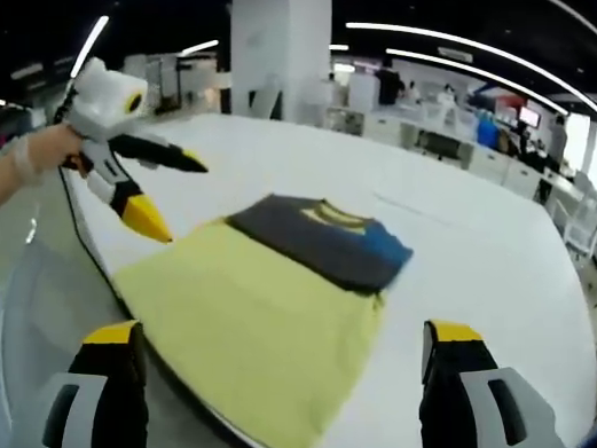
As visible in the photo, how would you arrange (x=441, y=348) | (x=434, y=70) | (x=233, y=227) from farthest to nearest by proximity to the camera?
1. (x=434, y=70)
2. (x=233, y=227)
3. (x=441, y=348)

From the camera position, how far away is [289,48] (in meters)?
2.337

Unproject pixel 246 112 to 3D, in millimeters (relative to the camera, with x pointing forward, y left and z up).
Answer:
(3068, 698, 1543)

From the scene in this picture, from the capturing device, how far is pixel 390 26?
11.370 feet

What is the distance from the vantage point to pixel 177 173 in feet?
2.210

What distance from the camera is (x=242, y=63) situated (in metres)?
2.729

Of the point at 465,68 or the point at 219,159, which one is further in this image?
the point at 465,68

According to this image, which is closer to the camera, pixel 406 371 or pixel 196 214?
pixel 406 371

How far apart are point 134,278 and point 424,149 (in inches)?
140.58

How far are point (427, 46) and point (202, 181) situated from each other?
662.9 centimetres

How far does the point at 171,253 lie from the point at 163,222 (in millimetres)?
241

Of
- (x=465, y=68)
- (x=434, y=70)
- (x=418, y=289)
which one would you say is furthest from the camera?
(x=434, y=70)

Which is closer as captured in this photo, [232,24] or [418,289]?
[418,289]

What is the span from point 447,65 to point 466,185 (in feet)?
20.811

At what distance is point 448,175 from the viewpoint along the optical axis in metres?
0.820

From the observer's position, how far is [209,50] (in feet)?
15.889

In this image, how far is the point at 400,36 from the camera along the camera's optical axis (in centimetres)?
425.0

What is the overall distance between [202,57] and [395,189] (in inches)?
259.16

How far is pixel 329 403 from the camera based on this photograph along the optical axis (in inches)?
7.82

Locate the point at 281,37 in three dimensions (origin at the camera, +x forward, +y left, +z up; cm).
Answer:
(229.1, 16.5, 224.7)

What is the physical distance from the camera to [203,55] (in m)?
4.856

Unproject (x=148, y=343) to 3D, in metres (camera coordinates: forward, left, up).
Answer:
(0.240, 0.188, -0.155)

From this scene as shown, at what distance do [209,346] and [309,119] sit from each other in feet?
10.743
